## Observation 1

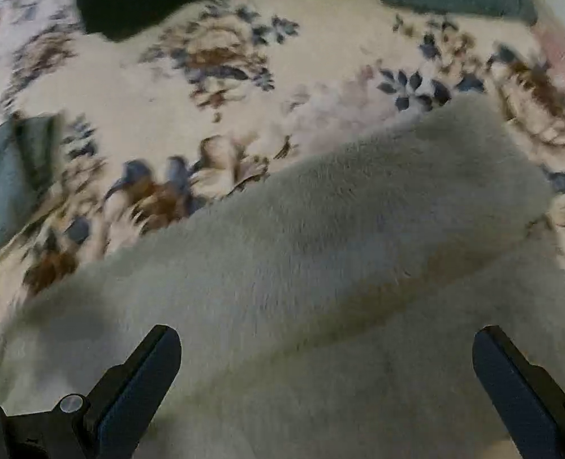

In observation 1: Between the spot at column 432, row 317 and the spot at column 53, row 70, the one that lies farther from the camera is the spot at column 53, row 70.
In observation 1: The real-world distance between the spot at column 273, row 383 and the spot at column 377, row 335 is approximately three inches.
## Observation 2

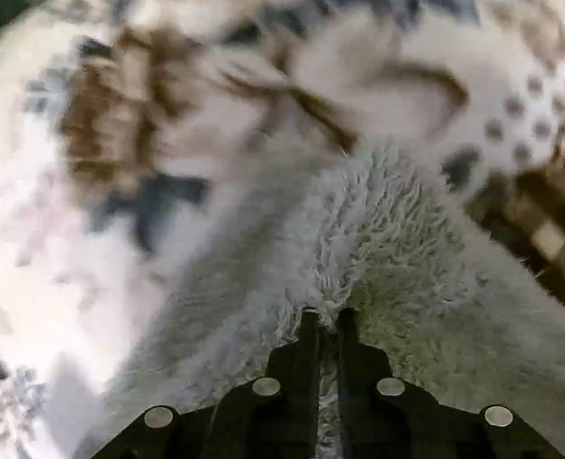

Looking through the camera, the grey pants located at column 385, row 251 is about six inches away.
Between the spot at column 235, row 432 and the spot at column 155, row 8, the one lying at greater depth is the spot at column 155, row 8.
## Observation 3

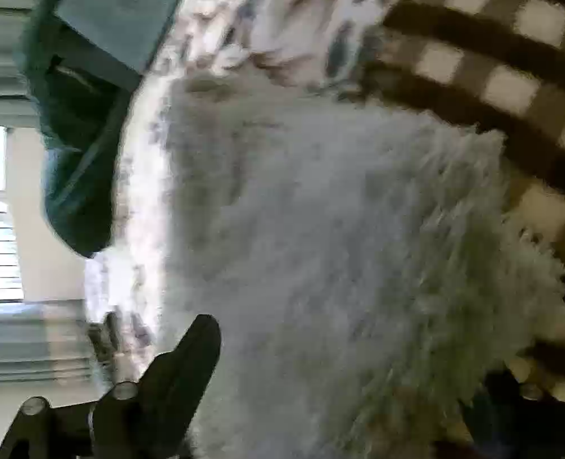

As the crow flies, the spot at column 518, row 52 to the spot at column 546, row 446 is four inches.
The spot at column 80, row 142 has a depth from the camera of thirty-four inches.
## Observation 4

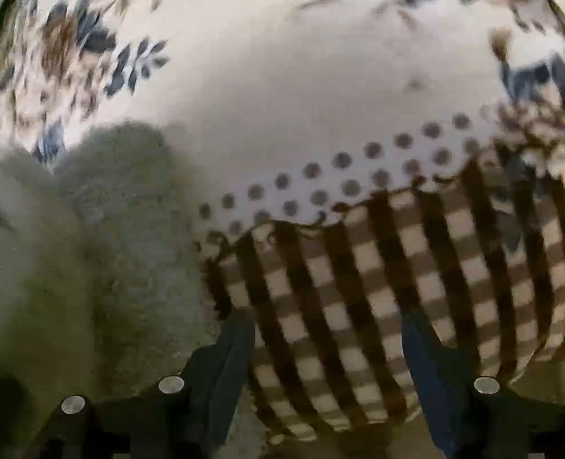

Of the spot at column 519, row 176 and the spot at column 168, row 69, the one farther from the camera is the spot at column 168, row 69.
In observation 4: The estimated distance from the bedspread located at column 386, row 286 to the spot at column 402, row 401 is four inches.
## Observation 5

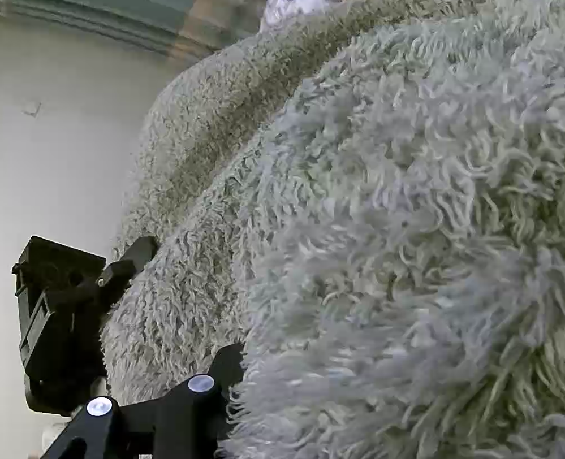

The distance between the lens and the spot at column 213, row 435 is three inches.
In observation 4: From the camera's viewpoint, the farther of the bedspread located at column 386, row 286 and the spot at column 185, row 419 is the bedspread located at column 386, row 286.
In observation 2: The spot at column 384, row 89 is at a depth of eight inches.
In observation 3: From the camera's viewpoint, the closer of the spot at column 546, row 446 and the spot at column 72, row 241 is the spot at column 546, row 446.
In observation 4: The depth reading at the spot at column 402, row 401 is nine inches.
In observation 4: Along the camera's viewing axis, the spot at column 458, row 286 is eight inches out.
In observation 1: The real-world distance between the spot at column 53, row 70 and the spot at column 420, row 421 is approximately nineteen inches.
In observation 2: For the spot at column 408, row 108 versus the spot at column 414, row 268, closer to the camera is the spot at column 414, row 268.
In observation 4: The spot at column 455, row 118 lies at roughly eight inches from the camera.
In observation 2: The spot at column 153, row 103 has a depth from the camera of ten inches.
